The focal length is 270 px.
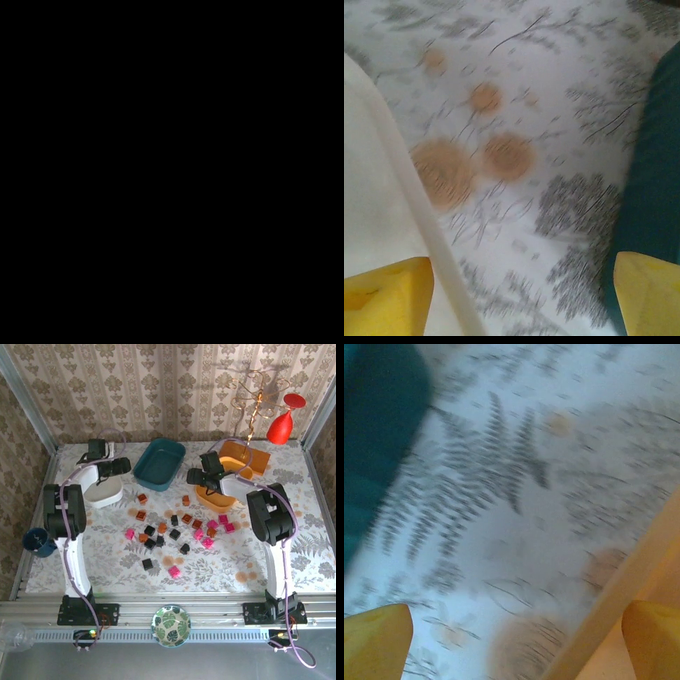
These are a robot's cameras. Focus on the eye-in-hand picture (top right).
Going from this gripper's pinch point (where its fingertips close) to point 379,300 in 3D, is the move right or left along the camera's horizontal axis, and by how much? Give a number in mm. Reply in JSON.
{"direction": "left", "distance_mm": 35}

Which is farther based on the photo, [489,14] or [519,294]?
[489,14]

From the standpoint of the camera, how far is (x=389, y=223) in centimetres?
13.6

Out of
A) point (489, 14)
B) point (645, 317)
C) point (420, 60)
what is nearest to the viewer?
point (645, 317)

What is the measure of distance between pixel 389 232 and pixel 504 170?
66mm

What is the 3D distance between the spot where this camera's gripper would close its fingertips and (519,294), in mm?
58

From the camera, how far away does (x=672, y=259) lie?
0.111m

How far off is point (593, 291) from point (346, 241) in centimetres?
13.2

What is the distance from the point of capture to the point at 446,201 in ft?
0.467

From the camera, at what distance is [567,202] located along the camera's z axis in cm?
15.9

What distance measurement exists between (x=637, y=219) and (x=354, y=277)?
13.4 centimetres

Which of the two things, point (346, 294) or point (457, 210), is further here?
point (457, 210)

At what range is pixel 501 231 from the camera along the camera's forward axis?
14.7cm

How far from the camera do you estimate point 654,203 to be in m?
0.139

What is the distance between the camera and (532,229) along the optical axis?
151 mm

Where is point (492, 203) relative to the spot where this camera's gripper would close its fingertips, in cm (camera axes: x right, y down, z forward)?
(-1.5, -1.5, 5.5)

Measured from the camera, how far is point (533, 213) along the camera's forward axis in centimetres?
15.3

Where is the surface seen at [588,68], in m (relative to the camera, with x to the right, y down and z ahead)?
(0.055, -0.071, 0.192)

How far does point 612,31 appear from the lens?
0.208m

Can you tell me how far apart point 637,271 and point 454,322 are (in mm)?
96

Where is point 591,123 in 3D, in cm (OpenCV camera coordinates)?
(5.3, -2.9, 18.0)

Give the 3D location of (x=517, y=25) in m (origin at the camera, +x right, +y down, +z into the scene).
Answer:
(0.004, -0.097, 0.184)

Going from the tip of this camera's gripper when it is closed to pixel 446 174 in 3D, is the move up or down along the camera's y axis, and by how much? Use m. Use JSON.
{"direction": "up", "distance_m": 0.031}

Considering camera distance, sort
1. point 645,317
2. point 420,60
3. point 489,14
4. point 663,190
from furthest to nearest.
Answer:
point 489,14 > point 420,60 > point 663,190 > point 645,317

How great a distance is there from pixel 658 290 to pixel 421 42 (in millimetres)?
167

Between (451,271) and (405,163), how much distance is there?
60mm
